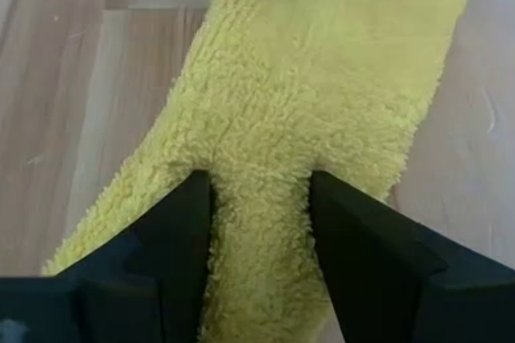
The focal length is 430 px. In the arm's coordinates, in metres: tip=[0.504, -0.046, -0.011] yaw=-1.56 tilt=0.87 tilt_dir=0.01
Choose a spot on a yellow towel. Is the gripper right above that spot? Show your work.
Yellow towel: pixel (318, 100)
Going straight down, the gripper lands at: (255, 192)
Error right in the picture ≈ 0.017 m
Error up in the picture ≈ 0.020 m
Picture right, in the arm's axes = (cos(yaw), sin(yaw)) = (cos(-1.56), sin(-1.56)) = (0.011, -1.000)
Picture up, in the arm's axes = (-sin(yaw), cos(yaw)) = (1.000, 0.011)
Move = error right * picture right + error up * picture up = 0.017 * (0.011, -1.000) + 0.020 * (1.000, 0.011) = (0.020, -0.017) m
Target = tip + move = (0.504, -0.046) + (0.020, -0.017) = (0.524, -0.063) m
Length of the move = sqrt(0.020^2 + (-0.017)^2) = 0.026 m
Lined up (within 0.02 m)? 0.026 >= 0.02, so no
